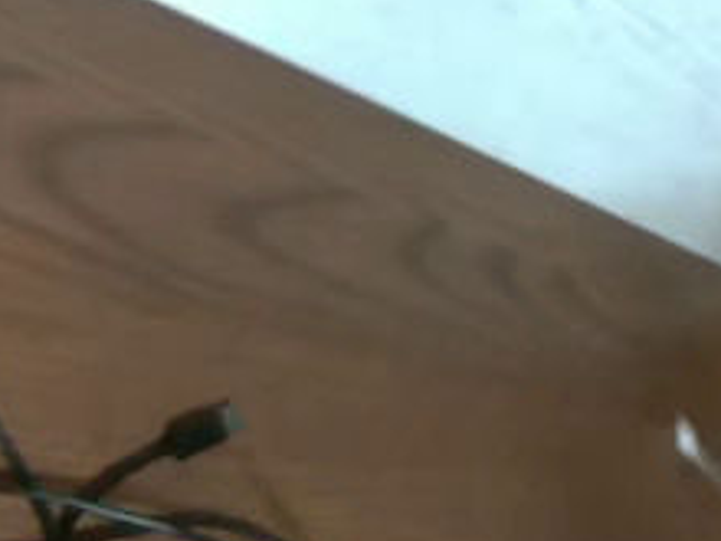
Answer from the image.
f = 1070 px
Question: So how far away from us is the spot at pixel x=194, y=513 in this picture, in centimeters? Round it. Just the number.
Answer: 46

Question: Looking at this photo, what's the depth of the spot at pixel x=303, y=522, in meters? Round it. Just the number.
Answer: 0.50

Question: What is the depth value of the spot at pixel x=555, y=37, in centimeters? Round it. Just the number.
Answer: 59

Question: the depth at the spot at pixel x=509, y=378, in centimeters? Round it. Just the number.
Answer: 66

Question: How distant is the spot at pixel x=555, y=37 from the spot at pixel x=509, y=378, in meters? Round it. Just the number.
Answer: 0.21

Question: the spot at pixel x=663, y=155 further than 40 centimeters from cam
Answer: Yes.

